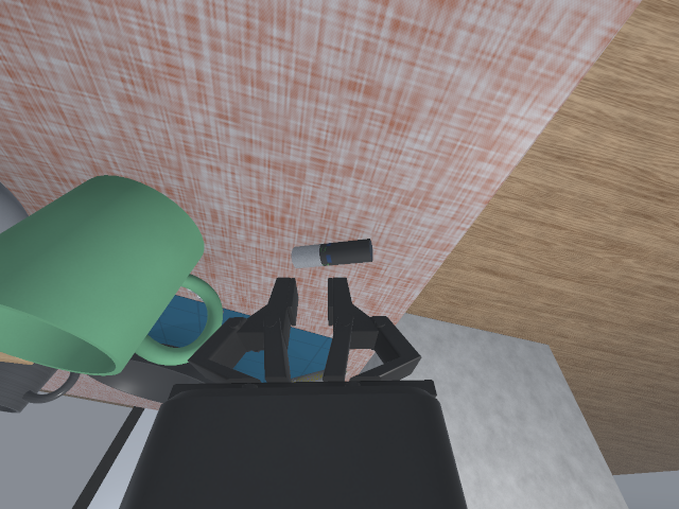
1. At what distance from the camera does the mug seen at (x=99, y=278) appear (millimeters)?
Roughly 114 millimeters from the viewpoint.
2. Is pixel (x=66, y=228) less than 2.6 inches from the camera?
no
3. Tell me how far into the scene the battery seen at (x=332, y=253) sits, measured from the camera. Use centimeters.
Roughly 15.5 centimeters.
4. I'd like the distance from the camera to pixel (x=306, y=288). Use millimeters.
It's roughly 203 millimeters from the lens.
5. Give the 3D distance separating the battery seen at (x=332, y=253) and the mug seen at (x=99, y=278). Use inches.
I get 4.4 inches.
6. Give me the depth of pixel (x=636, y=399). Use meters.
It's about 1.654 meters away.
